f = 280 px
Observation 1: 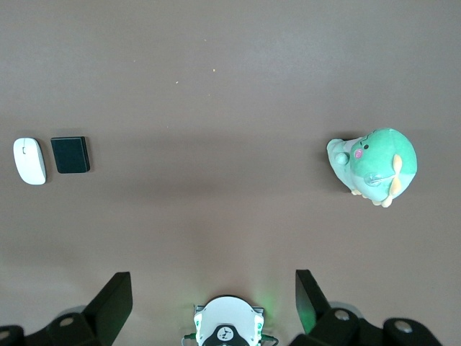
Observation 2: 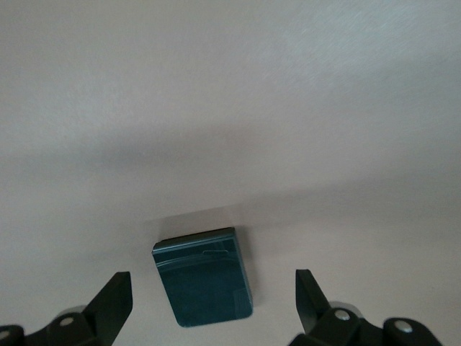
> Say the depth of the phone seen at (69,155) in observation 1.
Roughly 24.9 inches.
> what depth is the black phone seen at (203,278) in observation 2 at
Roughly 9.1 inches.
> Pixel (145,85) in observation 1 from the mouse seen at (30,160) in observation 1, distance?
Roughly 12.8 inches.
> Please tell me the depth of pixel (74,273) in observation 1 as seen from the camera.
Roughly 29.4 inches.
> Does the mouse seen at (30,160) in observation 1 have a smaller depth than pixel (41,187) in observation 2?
No.
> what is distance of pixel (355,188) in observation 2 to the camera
Roughly 8.8 inches.
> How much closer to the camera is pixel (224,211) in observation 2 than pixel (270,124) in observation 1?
14.7 inches.
